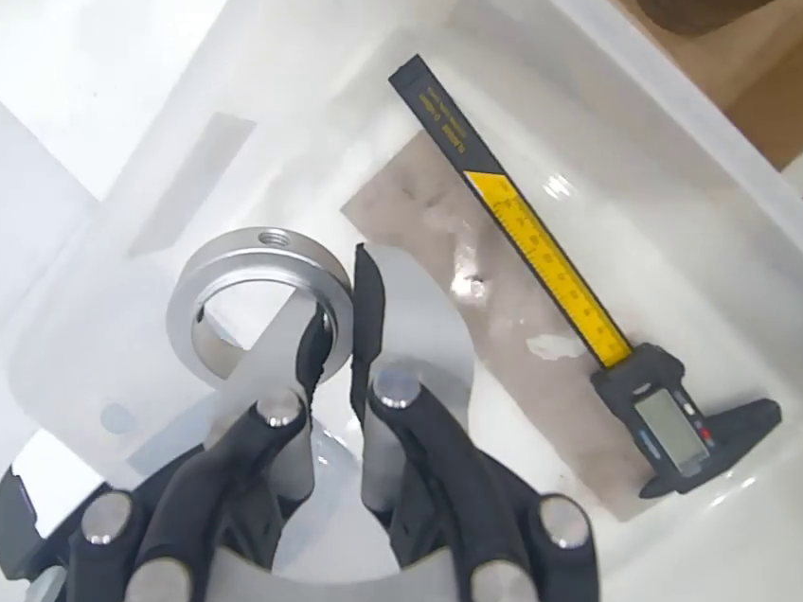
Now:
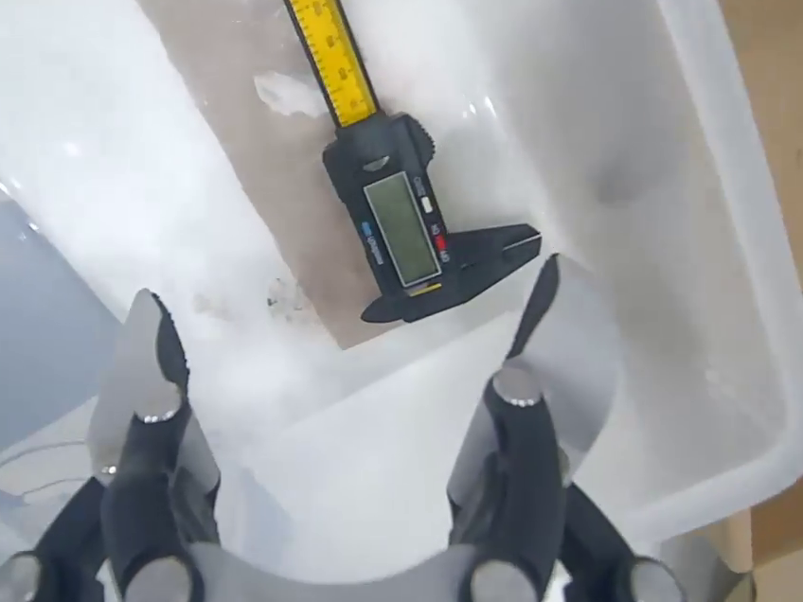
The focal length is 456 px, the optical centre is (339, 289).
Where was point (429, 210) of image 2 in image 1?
[691, 412]
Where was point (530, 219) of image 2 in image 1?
[767, 394]
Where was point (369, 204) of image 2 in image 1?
[642, 417]
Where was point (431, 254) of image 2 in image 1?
[698, 442]
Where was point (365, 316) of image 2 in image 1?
[641, 494]
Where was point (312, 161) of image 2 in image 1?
[579, 388]
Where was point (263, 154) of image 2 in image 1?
[539, 389]
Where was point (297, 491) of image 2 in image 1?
out of view
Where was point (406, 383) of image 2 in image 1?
[684, 543]
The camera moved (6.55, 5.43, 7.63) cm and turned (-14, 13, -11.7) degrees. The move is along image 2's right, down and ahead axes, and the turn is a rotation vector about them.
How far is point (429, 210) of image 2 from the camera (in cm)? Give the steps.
In image 1: (691, 412)
Lens distortion: too large to triangulate
Estimated depth ≈ 15.3 cm
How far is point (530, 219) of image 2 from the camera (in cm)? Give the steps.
In image 1: (767, 394)
Lens distortion: too large to triangulate
Estimated depth ≈ 17.0 cm
